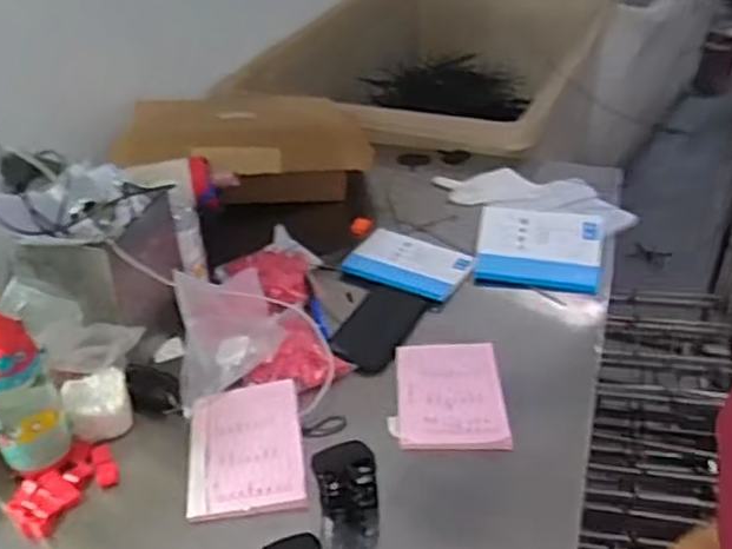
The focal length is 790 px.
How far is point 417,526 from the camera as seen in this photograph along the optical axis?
150.3cm

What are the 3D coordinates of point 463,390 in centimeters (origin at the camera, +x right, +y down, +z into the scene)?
(11.6, 13.8, 94.7)

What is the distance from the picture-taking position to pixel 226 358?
99.9cm

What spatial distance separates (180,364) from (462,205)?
551 mm

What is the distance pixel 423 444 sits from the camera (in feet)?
2.948

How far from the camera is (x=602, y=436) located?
4.942 feet

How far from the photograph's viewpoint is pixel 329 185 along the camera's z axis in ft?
4.415

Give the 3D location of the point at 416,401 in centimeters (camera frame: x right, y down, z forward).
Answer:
(6.0, 15.2, 95.3)

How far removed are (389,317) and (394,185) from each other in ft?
1.177

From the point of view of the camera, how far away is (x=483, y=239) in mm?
1188

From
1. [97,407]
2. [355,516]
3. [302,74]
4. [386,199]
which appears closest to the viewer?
[355,516]

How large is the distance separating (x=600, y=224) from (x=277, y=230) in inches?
19.48

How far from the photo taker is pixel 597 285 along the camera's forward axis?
3.754 ft

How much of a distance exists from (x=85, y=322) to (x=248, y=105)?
2.046 feet

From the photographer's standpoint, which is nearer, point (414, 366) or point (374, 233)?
point (414, 366)

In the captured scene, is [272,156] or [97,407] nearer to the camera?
[97,407]

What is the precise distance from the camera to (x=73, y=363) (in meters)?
0.927

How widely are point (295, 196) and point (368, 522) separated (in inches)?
26.20

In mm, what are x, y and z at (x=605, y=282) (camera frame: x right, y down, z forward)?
(340, 11, 1148)

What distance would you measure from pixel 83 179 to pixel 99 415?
0.312 metres

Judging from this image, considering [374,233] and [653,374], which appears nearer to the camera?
[374,233]

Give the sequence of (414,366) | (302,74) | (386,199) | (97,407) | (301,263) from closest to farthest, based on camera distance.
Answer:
(97,407) → (414,366) → (301,263) → (386,199) → (302,74)

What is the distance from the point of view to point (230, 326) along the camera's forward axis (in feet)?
3.341
